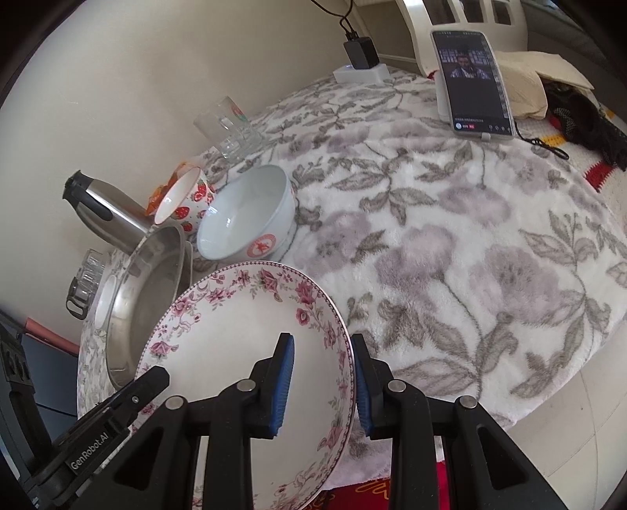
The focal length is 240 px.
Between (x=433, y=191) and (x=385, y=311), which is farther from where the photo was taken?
(x=433, y=191)

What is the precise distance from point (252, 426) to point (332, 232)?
0.602 ft

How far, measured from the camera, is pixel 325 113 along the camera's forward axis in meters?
0.337

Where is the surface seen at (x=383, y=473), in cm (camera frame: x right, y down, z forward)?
(4.4, 13.3, 11.8)

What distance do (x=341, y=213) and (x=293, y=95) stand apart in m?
0.457

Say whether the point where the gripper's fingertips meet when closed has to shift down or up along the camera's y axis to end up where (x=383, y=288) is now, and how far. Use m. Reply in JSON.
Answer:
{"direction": "up", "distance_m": 0.028}

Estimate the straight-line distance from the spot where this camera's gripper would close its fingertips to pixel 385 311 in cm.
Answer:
6.3

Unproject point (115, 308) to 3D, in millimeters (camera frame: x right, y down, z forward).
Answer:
(-333, 51, 289)

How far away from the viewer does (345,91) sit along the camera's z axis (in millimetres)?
359

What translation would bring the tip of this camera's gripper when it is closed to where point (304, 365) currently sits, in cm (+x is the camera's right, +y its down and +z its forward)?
(-0.9, 1.6, 0.6)

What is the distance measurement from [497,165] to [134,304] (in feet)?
1.694

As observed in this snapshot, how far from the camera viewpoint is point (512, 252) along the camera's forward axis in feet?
0.456

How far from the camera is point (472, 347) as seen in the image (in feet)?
0.429

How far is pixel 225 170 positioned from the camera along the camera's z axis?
15.68 inches

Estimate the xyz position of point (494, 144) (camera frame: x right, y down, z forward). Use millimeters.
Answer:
(188, -141, 175)

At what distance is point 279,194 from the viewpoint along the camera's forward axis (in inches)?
9.08

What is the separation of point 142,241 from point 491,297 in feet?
2.080

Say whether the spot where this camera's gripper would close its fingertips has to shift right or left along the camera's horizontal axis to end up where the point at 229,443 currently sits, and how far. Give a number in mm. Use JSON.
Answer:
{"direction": "left", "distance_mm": 25}

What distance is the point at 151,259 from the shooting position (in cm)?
31.6

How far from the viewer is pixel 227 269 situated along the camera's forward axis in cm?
17.3

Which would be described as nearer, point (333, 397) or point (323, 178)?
point (333, 397)

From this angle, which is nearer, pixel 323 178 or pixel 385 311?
pixel 385 311

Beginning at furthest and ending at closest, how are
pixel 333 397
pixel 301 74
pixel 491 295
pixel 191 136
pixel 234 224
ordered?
pixel 191 136 > pixel 301 74 > pixel 234 224 > pixel 491 295 > pixel 333 397

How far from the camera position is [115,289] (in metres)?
0.312

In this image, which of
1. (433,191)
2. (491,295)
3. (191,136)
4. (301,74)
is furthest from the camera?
(191,136)

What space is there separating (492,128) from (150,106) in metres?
0.730

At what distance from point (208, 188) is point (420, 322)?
1.105ft
